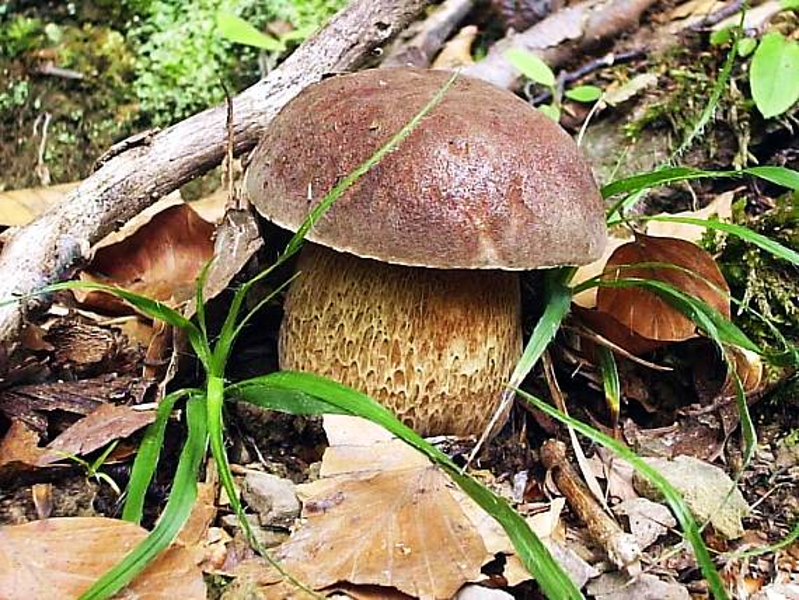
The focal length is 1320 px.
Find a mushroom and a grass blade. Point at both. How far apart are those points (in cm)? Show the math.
Mushroom: at (422, 236), depth ≈ 34.1 cm
Grass blade: at (309, 225), depth ≈ 33.6 cm
Gap across the image ≈ 2.9 cm
Depth gap = 34.1 − 33.6 = 0.5 cm
Total distance = √(gap across the image² + depth gap²) = √(2.9² + 0.5²) = 2.9 cm
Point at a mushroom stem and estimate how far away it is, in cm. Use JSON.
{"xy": [407, 337], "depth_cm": 37.4}
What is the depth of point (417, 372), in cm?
37.5
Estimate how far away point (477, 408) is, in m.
0.384
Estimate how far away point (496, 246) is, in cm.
34.3
